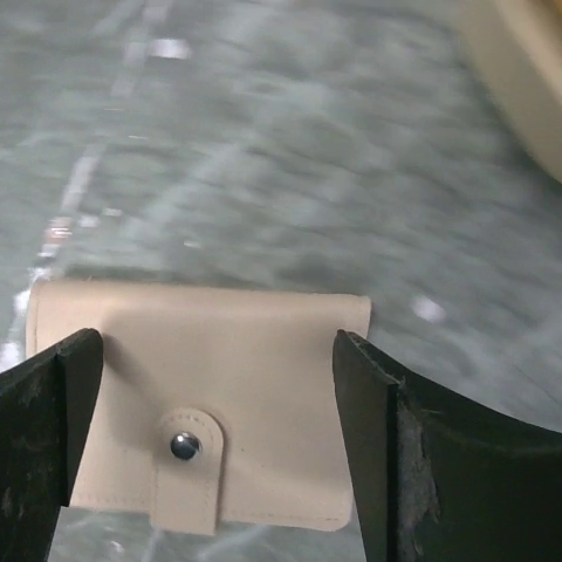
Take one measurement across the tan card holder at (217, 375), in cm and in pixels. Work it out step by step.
Real size ≈ 8.1 cm
Edges: (186, 531), (200, 288)
Size in the image = √((200 − 186)² + (531 − 288)²) = 243 px
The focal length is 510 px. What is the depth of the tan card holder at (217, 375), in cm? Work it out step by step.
Depth = focal length × real size ÷ size in the image = 510 × 8.1 ÷ 243 = 17.0 cm
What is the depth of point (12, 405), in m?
0.093
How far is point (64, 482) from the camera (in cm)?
11.9
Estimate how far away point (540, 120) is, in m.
0.118
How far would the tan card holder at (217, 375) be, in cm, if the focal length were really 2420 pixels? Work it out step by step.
Depth = focal length × real size ÷ size in the image = 2420 × 8.1 ÷ 243 = 80.7 cm
